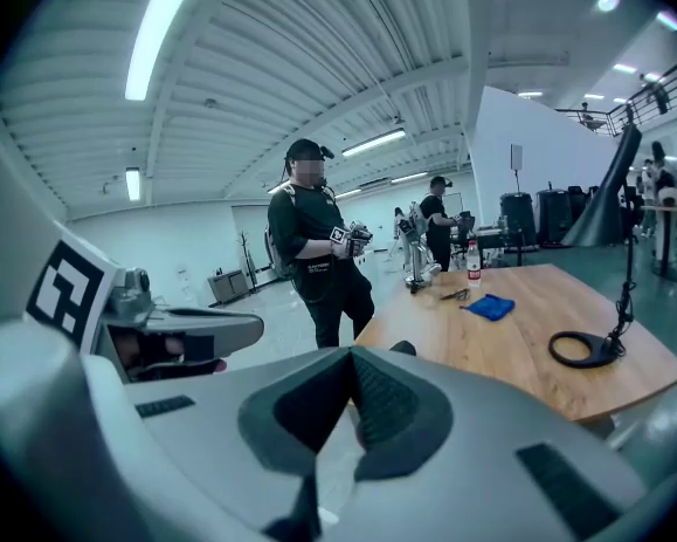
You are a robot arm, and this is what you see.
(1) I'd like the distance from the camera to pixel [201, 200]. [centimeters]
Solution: approximately 363.4 centimeters
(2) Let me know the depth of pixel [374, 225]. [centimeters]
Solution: approximately 540.0 centimeters
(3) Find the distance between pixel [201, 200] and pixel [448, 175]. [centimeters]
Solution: approximately 676.4 centimeters
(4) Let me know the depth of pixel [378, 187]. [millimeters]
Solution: approximately 5012 millimeters
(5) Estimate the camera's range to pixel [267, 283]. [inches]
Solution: approximately 198.4 inches
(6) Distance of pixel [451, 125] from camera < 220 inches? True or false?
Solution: true
